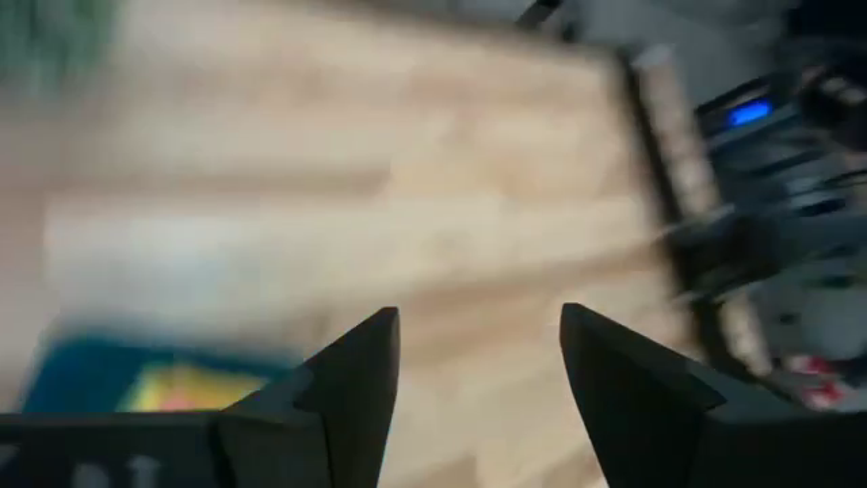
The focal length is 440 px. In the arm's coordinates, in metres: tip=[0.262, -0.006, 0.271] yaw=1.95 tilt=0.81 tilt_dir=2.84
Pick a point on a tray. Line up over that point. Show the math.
Tray: at (68, 387)
Where the gripper would land: (249, 349)
Gap right in the picture ~ -0.107 m
Gap up in the picture ~ -0.025 m
Picture right, in the arm's axes = (cos(yaw), sin(yaw)) = (cos(1.95), sin(1.95)) = (-0.370, 0.929)
Picture up, in the arm's axes = (-sin(yaw), cos(yaw)) = (-0.929, -0.370)
Move = gap right * picture right + gap up * picture up = -0.107 * (-0.370, 0.929) + (-0.025) * (-0.929, -0.370) = (0.063, -0.090) m
New position = tip + move = (0.262, -0.006) + (0.063, -0.090) = (0.325, -0.096) m
Length of the move = sqrt(0.063**2 + (-0.090)**2) = 0.110 m
Lined up before moving (within 0.02 m)? 0.110 >= 0.02, so no
